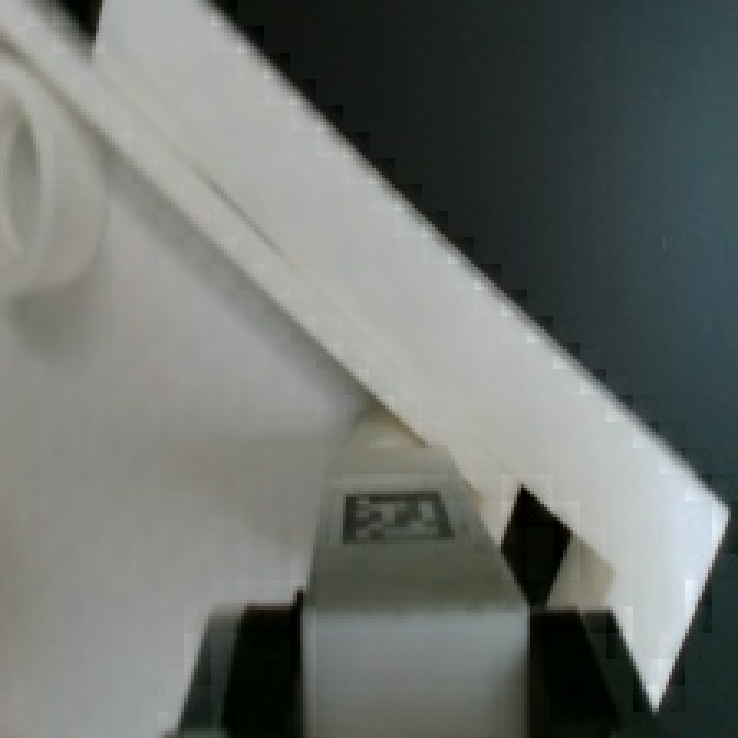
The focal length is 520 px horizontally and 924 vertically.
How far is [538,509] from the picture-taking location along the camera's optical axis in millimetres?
124

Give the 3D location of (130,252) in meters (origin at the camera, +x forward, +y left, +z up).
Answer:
(0.156, 0.073, 0.019)

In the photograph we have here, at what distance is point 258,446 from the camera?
159mm

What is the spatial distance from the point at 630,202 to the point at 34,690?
0.683ft

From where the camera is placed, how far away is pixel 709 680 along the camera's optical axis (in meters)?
0.16

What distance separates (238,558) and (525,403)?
0.303 ft

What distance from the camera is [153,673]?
0.17m

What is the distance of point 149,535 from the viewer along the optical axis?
0.17 metres

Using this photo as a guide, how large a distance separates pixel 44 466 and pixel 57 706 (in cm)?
4.8

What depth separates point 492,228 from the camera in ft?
0.49

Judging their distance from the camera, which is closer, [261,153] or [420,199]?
[261,153]

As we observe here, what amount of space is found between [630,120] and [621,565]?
67mm

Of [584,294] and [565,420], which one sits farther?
[584,294]

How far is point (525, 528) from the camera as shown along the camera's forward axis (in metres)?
0.13

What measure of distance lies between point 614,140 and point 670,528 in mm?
60

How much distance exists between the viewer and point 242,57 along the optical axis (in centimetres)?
12.3

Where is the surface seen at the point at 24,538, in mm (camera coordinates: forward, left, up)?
(170, 114, -32)

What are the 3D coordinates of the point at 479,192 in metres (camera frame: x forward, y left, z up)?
(0.148, -0.030, 0.027)

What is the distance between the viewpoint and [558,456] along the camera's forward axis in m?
0.12

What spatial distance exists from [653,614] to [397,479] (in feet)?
0.24

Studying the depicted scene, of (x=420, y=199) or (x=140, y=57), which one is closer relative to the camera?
(x=140, y=57)
